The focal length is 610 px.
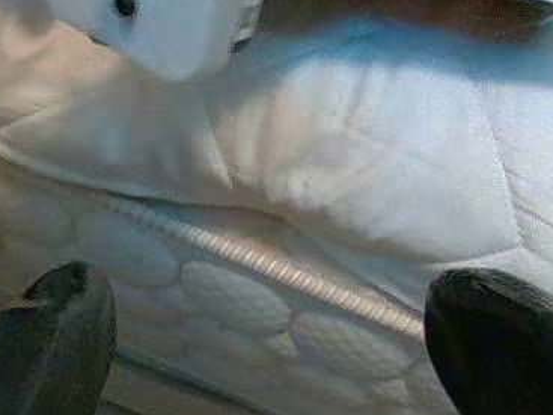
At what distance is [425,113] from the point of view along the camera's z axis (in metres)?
0.250

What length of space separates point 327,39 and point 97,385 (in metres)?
0.198

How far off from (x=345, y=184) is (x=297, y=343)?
0.135m

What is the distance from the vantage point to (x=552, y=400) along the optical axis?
71 mm

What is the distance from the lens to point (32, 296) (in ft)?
0.260

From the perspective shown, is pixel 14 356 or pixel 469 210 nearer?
pixel 14 356

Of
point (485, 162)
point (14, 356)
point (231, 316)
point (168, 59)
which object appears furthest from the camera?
point (231, 316)

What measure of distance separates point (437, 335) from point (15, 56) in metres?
0.244

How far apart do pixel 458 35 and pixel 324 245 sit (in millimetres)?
103

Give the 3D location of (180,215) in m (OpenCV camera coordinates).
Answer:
(-0.049, 0.004, 0.307)

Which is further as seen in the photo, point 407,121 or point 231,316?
point 231,316

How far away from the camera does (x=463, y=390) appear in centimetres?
9.5

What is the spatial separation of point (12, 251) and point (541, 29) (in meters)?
0.343

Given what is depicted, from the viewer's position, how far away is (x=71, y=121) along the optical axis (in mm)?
275

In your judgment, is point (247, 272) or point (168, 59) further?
point (247, 272)

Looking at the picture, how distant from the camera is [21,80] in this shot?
27.7 centimetres

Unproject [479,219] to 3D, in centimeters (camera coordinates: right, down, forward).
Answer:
(8.0, 0.5, 25.1)

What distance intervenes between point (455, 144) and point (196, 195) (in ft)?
0.383

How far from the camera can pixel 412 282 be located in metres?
0.278

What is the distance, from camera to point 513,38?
260 millimetres

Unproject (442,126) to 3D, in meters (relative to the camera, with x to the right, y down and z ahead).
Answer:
(0.065, -0.032, 0.250)

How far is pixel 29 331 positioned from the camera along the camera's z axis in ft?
0.229

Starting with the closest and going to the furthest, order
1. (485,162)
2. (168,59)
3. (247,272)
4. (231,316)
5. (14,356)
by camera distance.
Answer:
(14,356), (168,59), (485,162), (247,272), (231,316)
